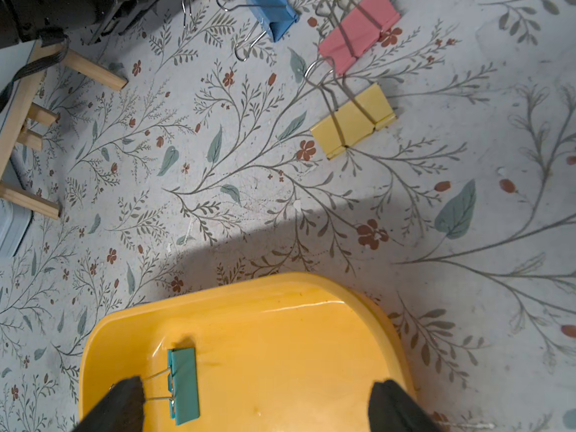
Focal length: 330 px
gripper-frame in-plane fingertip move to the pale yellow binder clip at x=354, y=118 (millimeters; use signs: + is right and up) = 61, 38
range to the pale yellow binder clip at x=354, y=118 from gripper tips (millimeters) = 175
